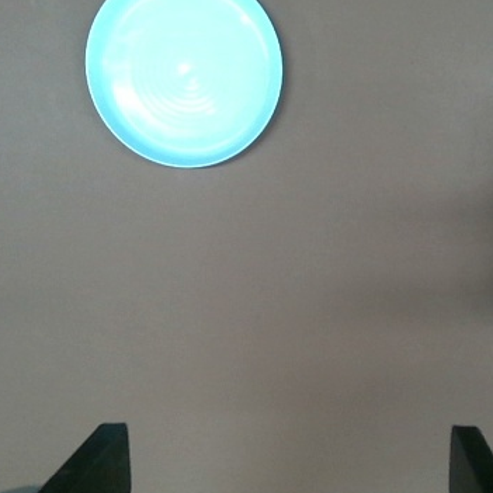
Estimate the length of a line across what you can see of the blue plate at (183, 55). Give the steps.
True span ≈ 18.4 cm
Opposite edges: (86, 66), (281, 66)
Span in the image = 281 - 86 = 195 px
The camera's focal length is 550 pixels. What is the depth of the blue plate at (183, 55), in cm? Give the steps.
Depth = focal length · true span / span in the image = 550 · 18.4 / 195 = 51.9 cm
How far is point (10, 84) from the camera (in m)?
0.524
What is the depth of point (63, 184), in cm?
54.5
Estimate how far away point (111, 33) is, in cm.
51.0
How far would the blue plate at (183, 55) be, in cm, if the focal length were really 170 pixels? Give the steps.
Depth = focal length · true span / span in the image = 170 · 18.4 / 195 = 16.0 cm
